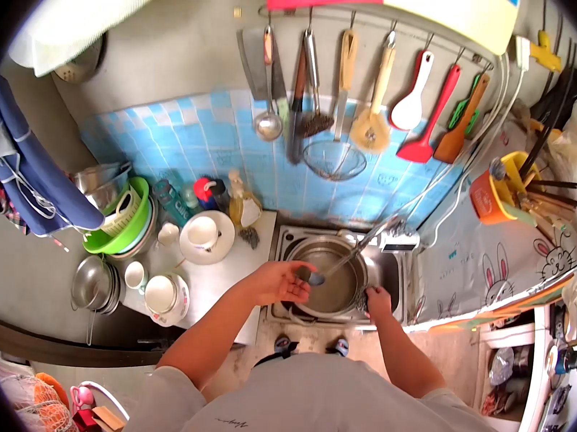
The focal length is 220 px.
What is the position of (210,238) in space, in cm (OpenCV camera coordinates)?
(-25.1, 7.2, 68.2)

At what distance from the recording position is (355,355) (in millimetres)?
1273

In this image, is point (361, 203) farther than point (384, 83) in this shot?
Yes

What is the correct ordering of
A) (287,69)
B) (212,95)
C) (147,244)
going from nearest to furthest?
(287,69) < (212,95) < (147,244)

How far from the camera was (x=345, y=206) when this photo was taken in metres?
0.801

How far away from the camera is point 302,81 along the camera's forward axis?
0.394 m

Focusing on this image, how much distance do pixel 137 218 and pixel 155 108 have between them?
0.364m

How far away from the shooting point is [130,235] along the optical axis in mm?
612

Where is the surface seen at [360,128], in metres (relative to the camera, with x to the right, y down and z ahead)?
(0.154, -0.191, 0.439)

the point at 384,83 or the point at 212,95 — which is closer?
the point at 384,83

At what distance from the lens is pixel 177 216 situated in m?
0.753

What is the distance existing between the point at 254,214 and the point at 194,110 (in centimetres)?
42.5

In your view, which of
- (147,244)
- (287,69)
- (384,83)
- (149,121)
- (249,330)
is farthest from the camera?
(249,330)

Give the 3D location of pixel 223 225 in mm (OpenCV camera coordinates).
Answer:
(-221, 31, 733)

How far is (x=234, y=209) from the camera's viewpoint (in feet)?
2.490

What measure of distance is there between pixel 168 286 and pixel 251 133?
1.777 feet

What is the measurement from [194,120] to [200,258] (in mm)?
437

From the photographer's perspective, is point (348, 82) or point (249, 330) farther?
point (249, 330)

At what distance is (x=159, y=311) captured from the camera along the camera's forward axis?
0.604m

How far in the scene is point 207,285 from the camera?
28.75 inches

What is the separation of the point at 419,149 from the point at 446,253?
35.7 cm

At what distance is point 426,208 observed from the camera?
2.294 ft

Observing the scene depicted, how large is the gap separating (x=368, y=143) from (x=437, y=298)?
1.863 feet
